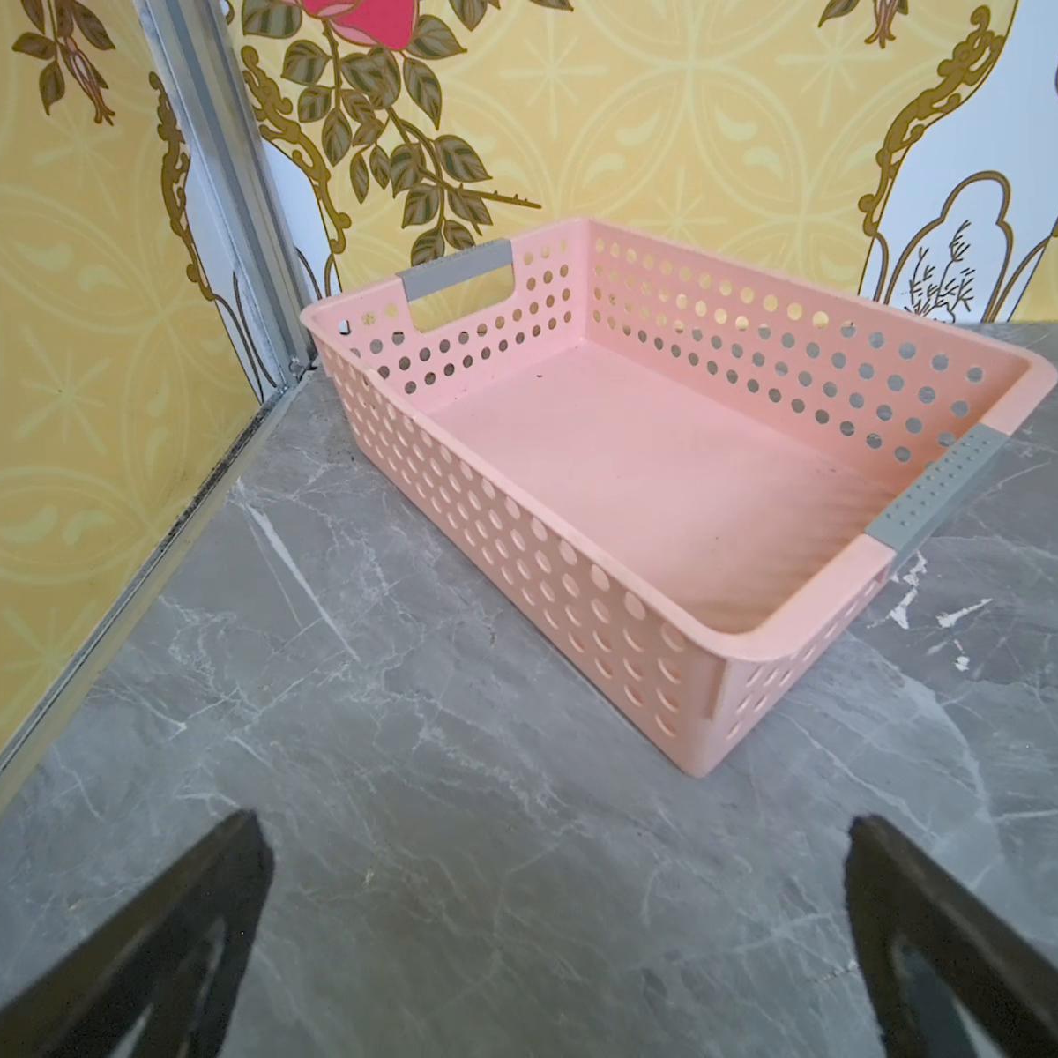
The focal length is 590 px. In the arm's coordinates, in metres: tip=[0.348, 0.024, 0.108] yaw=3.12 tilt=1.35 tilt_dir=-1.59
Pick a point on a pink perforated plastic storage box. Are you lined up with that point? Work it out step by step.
Pink perforated plastic storage box: pixel (677, 435)
Going straight down, the gripper lands at: (564, 1025)
Gap right in the picture ≈ 0.078 m
Gap up in the picture ≈ 0.265 m
Picture right, in the arm's axes = (cos(yaw), sin(yaw)) = (cos(3.12), sin(3.12)) = (-1.000, 0.022)
Picture up, in the arm's axes = (-sin(yaw), cos(yaw)) = (-0.022, -1.000)
Move = gap right × picture right + gap up × picture up = 0.078 × (-1.000, 0.022) + 0.265 × (-0.022, -1.000) = (-0.084, -0.263) m
New position = tip + move = (0.348, 0.024) + (-0.084, -0.263) = (0.264, -0.239) m
Distance to move = √((-0.084)² + (-0.263)²) = 0.276 m
Lined up (within 0.02 m)? 0.276 ≥ 0.02, so no
